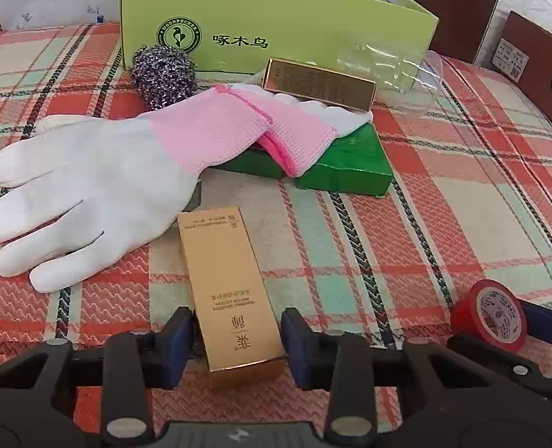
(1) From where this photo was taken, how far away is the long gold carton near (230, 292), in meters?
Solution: 0.146 m
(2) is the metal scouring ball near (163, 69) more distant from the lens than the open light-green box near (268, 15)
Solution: Nope
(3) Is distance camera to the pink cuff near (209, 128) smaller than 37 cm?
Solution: Yep
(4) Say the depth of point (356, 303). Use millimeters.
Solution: 187 mm
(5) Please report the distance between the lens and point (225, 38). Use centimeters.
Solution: 28.3 cm
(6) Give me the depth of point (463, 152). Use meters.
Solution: 0.320 m
